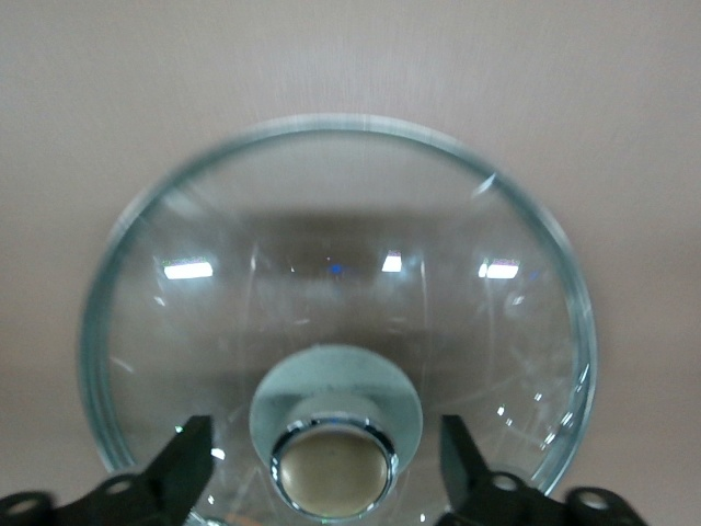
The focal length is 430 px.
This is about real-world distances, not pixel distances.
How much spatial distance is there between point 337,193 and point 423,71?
6.0cm

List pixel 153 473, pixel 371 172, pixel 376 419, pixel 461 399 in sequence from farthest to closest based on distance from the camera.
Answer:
1. pixel 461 399
2. pixel 371 172
3. pixel 376 419
4. pixel 153 473

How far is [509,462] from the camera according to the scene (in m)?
0.212

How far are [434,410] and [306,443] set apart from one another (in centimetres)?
8.0

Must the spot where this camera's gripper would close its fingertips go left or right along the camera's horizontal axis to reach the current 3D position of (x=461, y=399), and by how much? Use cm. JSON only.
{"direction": "right", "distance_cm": 6.2}

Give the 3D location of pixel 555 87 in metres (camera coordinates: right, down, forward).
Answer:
(0.083, -0.074, 0.173)

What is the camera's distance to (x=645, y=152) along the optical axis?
0.179 metres

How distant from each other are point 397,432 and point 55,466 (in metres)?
0.174

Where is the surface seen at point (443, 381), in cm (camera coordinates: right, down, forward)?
(4.3, 5.4, 20.2)

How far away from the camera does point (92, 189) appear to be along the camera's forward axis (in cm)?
18.0

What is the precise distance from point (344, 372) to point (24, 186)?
6.19 inches

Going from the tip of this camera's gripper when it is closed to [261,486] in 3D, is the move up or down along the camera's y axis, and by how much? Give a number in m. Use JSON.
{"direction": "down", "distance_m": 0.048}

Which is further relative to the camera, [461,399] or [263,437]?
[461,399]

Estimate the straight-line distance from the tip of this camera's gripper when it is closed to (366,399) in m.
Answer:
0.019

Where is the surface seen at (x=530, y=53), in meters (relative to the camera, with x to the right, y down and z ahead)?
(0.071, -0.087, 0.170)

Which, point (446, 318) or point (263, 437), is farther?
point (446, 318)

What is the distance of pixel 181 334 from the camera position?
0.641ft

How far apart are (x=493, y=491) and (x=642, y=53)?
0.582ft

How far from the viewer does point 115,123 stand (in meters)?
0.175

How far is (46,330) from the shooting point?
195mm

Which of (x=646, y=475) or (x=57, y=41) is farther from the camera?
(x=646, y=475)

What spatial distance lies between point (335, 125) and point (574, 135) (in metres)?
0.101

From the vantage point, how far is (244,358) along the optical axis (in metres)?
0.198

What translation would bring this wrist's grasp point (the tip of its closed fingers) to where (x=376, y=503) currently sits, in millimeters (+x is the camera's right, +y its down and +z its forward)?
(18, 24, -11)

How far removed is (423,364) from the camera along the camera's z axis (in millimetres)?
200

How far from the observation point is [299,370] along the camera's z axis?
17.3 cm

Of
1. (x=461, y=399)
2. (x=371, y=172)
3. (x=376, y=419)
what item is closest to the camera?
(x=376, y=419)
